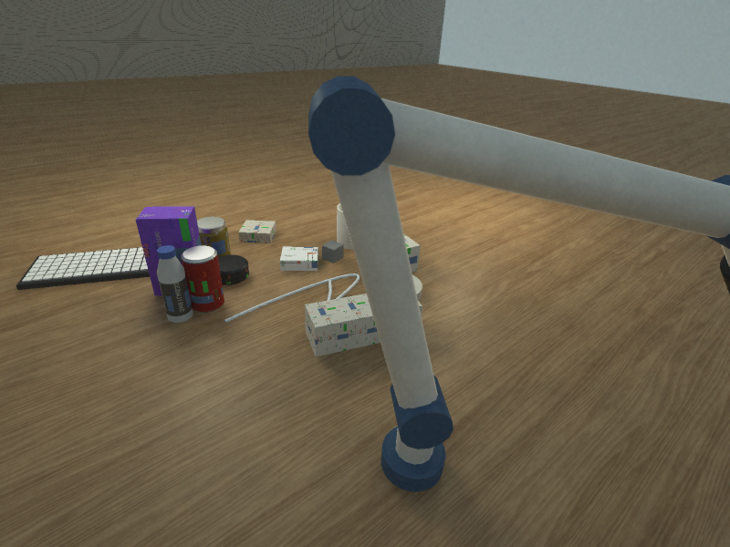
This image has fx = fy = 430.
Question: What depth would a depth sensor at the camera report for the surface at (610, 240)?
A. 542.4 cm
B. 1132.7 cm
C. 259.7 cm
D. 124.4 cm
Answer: D

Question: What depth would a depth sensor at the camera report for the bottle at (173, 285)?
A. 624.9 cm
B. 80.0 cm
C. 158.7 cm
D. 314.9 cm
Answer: B

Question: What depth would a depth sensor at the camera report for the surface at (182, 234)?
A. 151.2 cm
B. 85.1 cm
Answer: B

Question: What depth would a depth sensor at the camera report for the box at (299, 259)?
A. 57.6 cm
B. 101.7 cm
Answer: B

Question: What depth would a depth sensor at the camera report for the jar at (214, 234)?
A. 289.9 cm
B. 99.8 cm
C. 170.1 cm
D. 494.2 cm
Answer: B

